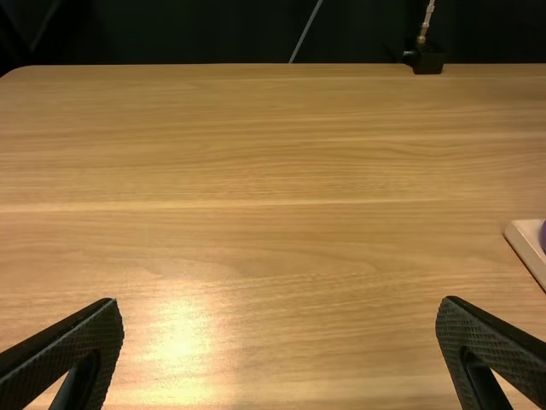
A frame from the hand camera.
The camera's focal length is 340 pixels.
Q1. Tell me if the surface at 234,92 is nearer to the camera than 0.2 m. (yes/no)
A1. no

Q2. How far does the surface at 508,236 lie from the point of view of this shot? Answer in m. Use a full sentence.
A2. Measured from the camera, the surface at 508,236 is 0.274 m away.

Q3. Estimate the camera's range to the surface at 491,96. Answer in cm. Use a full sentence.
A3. In this image, the depth of the surface at 491,96 is roughly 49.0 cm.

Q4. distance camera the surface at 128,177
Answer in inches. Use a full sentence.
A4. Measured from the camera, the surface at 128,177 is 13.3 in away.

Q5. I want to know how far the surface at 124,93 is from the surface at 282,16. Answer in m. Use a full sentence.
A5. The distance separating the surface at 124,93 and the surface at 282,16 is roughly 0.276 m.

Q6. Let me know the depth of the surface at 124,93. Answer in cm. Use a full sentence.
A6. The surface at 124,93 has a depth from the camera of 48.1 cm.

